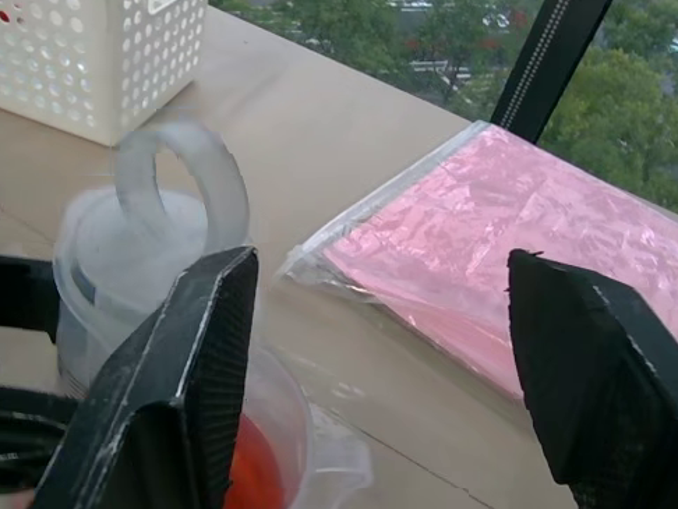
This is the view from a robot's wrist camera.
Along the viewing direction, how far away is point (x=80, y=145) in millimetres?

380

Is point (x=617, y=201) farther from the camera than point (x=80, y=31), or is it the other way around?

point (x=617, y=201)

Could you estimate how far point (x=402, y=463) is from the camera in millimetres?

274

camera to point (x=29, y=442) distance pls
(Unit: millimetres)

108

So how far away from us is point (x=85, y=50) in this picture in millimetres?

331

From where this photo was taken, how far away is point (x=371, y=333) in millimetres?

326

Point (x=29, y=442) is how far from point (x=371, y=333) in millimetres?

232

What is the true 3D distance from point (x=80, y=145) to point (x=80, y=31) in millimetres?

85

